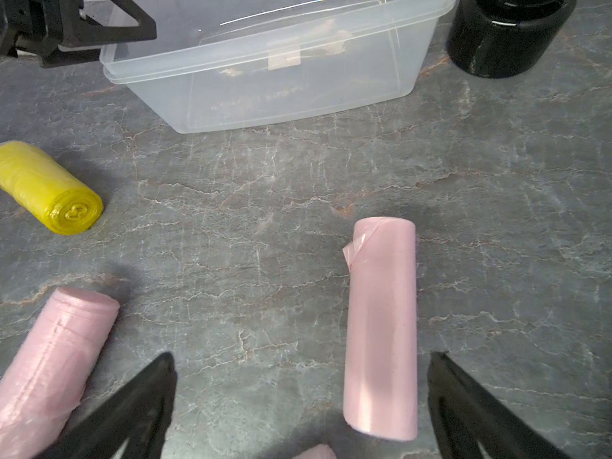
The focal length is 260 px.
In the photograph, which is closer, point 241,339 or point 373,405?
point 373,405

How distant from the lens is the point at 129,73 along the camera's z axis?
0.686 feet

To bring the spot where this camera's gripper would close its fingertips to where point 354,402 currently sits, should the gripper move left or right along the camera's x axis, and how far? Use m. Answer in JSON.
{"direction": "right", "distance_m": 0.032}

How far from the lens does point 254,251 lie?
0.238 meters

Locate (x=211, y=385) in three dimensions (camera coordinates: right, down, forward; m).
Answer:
(-0.076, 0.116, 0.205)

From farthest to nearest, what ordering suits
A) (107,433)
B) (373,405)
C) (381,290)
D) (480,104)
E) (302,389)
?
(480,104)
(302,389)
(381,290)
(373,405)
(107,433)

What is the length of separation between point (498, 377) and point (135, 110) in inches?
17.70

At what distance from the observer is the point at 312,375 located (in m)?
0.198

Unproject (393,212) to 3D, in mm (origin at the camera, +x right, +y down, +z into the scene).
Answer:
(78, -14, 233)

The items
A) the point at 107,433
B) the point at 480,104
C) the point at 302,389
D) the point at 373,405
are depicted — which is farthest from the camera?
the point at 480,104

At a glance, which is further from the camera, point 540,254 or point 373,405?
point 540,254

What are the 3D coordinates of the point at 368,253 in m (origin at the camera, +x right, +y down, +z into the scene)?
(0.044, 0.016, 0.184)

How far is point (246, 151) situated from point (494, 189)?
23.8cm

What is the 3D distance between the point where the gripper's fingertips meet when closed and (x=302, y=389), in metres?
0.119

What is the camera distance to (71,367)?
7.62 inches

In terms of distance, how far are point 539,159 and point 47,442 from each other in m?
0.446

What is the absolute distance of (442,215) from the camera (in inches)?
8.88

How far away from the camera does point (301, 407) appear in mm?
193

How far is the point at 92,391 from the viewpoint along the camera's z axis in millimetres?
217

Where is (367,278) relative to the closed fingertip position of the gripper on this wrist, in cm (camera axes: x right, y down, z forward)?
(4.5, -1.8, 8.5)

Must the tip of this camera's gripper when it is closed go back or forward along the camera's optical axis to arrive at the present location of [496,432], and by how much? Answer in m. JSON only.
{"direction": "back", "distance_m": 0.031}

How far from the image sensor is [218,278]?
234 millimetres

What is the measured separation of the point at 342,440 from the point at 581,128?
315 millimetres

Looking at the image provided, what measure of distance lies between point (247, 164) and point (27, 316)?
262 millimetres

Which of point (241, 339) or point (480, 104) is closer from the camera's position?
point (241, 339)

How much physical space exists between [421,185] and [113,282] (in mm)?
307

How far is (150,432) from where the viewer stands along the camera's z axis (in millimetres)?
81
